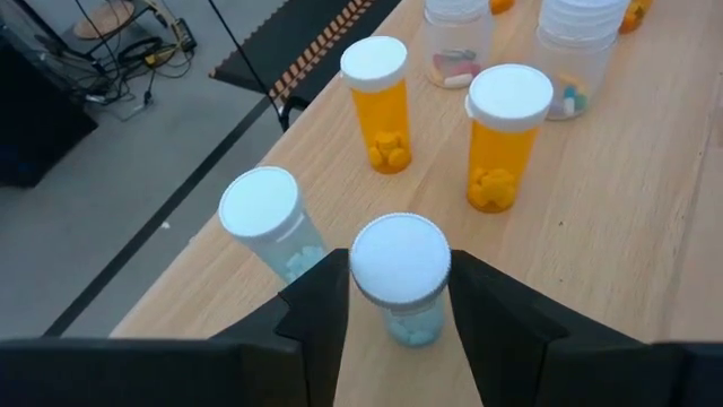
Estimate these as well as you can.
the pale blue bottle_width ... 25 mm.
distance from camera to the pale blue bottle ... 95 mm.
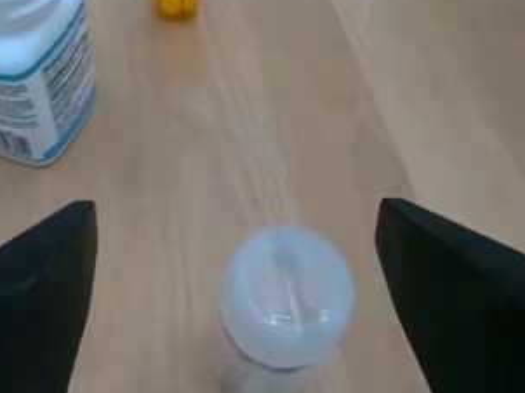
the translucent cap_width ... 32 mm.
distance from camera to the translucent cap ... 138 mm.
